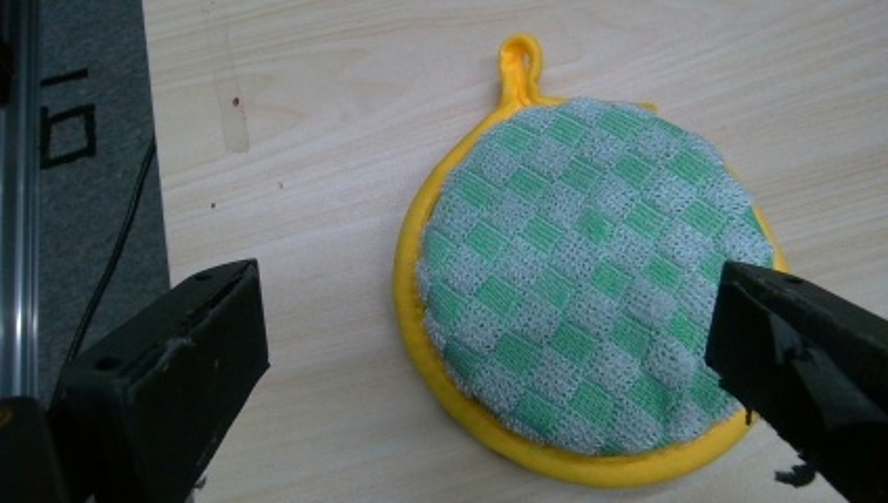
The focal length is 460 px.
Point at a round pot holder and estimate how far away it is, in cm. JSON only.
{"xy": [581, 219], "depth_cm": 13.5}
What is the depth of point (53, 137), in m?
0.908
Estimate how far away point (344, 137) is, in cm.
17.4
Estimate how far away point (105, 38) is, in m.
0.958
